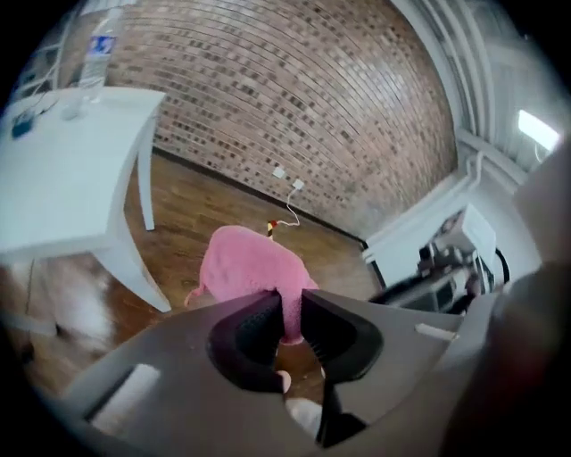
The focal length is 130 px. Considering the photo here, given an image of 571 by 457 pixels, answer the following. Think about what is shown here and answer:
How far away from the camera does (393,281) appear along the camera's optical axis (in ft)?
5.987

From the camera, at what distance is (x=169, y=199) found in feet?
2.744

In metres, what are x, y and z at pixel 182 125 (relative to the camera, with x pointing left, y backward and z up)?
(0.902, -0.824, 0.849)

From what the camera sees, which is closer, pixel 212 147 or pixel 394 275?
pixel 212 147

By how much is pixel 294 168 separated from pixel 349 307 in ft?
4.494

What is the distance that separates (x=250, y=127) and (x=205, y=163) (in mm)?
555

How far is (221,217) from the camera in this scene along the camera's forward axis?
1.050m

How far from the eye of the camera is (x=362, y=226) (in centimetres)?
219.3

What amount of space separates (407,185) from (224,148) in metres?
2.401

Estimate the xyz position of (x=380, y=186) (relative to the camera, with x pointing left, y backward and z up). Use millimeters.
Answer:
(-1230, -1567, 512)

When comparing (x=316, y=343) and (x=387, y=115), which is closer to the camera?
(x=316, y=343)

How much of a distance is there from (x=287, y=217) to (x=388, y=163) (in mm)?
1384

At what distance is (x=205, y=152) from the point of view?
3.432ft

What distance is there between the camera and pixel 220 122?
2.920ft

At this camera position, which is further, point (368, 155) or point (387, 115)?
point (368, 155)

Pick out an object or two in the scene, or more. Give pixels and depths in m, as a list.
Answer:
- pink cloth [248, 267]: 0.104 m

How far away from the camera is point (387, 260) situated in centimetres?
201.2

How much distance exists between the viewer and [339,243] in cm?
198.0
